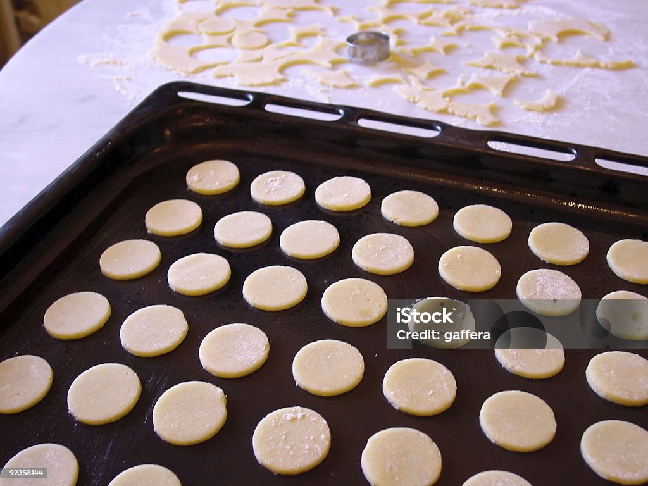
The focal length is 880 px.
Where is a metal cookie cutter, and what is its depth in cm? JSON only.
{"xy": [368, 47], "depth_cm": 82.0}
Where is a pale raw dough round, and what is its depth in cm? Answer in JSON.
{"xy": [291, 440], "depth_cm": 50.1}
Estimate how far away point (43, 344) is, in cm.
54.6
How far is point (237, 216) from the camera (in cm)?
62.7
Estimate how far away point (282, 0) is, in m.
0.966
